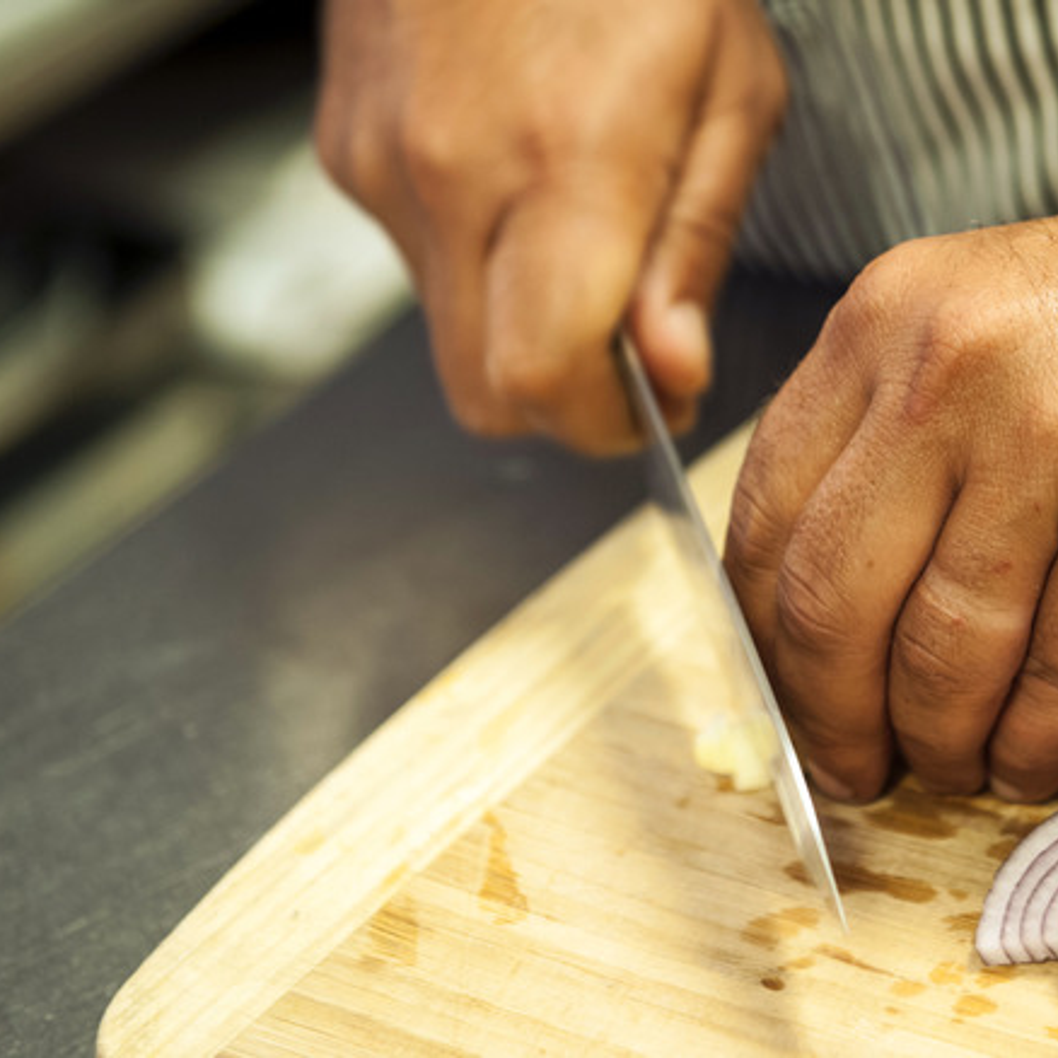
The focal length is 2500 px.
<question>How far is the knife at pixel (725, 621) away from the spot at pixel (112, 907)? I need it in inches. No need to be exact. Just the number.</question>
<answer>7</answer>
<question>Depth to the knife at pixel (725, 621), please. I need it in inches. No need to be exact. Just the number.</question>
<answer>25</answer>
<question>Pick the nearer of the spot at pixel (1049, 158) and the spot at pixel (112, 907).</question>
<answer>spot at pixel (112, 907)</answer>
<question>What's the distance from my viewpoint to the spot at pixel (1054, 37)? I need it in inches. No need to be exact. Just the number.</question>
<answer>31</answer>
